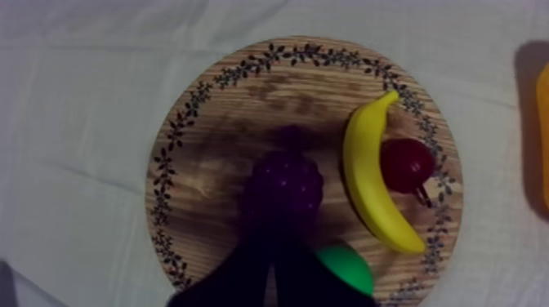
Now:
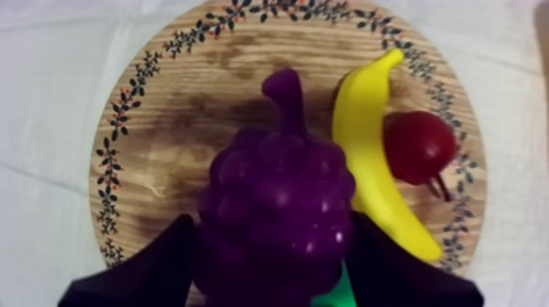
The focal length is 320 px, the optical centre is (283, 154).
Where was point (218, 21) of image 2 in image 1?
[258, 62]
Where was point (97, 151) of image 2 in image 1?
[155, 158]
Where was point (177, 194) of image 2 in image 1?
[221, 196]
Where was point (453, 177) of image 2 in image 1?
[435, 189]
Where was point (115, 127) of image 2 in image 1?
[172, 140]
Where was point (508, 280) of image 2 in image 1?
[484, 277]
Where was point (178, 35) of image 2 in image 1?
[226, 71]
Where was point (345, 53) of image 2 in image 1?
[354, 92]
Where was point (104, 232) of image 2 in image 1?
[157, 223]
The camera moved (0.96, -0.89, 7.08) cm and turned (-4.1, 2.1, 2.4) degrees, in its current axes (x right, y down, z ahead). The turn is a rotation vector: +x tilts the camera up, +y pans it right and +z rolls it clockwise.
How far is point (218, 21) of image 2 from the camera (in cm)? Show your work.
In image 1: (258, 62)
Lens distortion: too large to triangulate
Depth by eye ≈ 22.0 cm
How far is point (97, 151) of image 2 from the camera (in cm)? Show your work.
In image 1: (155, 158)
Lens distortion: too large to triangulate
Depth by eye ≈ 22.2 cm
